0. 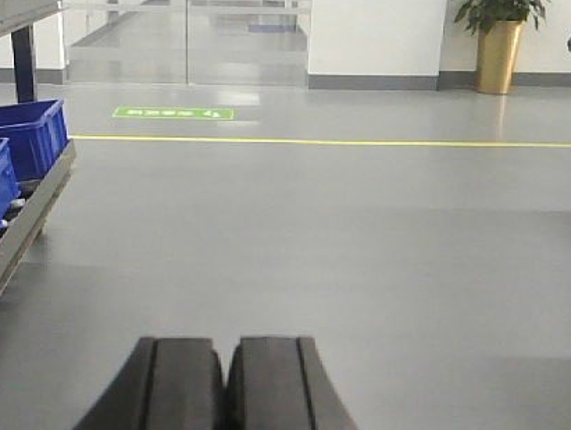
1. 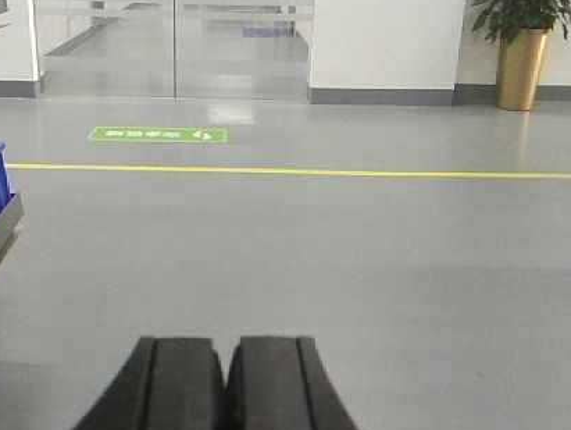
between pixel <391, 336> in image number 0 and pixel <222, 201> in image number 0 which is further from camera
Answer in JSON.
{"value": "pixel <222, 201> in image number 0"}

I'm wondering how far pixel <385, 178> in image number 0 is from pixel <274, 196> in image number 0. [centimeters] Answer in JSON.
{"value_cm": 58}

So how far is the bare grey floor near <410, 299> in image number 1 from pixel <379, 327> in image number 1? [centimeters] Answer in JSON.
{"value_cm": 21}

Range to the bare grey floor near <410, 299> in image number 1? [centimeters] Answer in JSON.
{"value_cm": 210}

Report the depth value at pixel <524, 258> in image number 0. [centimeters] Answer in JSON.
{"value_cm": 242}

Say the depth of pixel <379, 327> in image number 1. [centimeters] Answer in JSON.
{"value_cm": 193}

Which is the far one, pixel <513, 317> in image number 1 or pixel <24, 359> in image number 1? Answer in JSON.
{"value": "pixel <513, 317> in image number 1"}

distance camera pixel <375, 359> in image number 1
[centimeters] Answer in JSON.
{"value_cm": 179}

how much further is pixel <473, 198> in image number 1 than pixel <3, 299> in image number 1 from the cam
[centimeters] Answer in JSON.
{"value_cm": 101}

